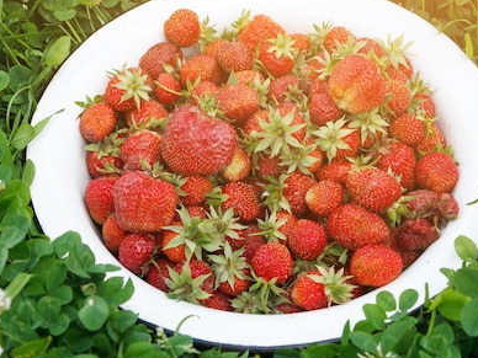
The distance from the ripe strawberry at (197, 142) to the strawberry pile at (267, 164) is 4.9 centimeters.
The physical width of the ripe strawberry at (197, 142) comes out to 4.2 centimeters.
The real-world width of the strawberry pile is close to 22.1 centimeters.
